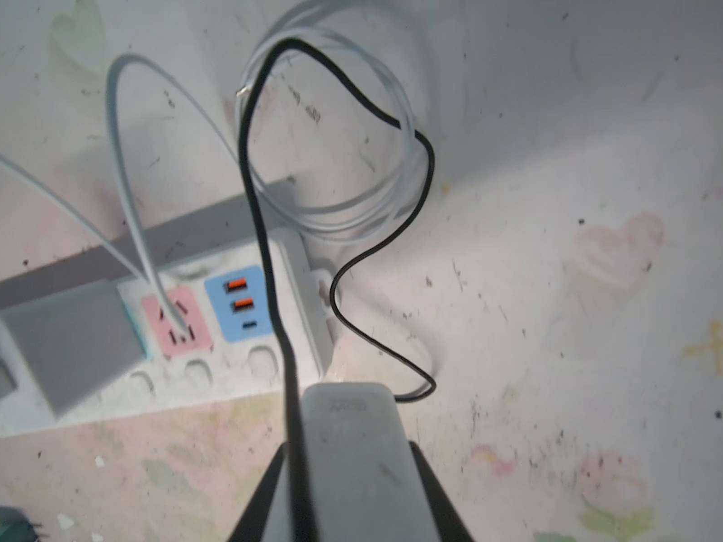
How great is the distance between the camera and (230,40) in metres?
0.153

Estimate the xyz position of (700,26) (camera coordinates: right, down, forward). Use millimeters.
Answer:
(134, -91, 134)

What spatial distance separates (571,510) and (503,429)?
0.068 meters

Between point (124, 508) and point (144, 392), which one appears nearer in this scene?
point (144, 392)

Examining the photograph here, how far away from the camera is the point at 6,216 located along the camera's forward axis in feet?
0.637

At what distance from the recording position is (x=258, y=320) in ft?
0.506

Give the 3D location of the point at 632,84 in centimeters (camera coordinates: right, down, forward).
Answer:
(11.5, -7.4, 14.1)

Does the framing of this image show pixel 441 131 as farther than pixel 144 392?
No

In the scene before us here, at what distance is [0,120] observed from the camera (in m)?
0.178

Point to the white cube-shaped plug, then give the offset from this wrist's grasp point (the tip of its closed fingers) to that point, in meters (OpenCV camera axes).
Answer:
(74,351), offset (-0.129, -0.019, 0.039)

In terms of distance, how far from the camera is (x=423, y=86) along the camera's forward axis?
0.149 meters

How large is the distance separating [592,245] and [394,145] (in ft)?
0.350

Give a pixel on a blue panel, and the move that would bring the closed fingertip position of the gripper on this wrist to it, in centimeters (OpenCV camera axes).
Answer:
(240, 302), offset (-5.8, -3.8, 6.1)

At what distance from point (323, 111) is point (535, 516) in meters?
0.259

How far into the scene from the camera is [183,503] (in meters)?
0.238

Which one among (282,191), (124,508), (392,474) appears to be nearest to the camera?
(392,474)

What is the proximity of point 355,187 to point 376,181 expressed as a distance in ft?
0.037

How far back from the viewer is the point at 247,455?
21.7 cm

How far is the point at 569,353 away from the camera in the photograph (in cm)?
17.1
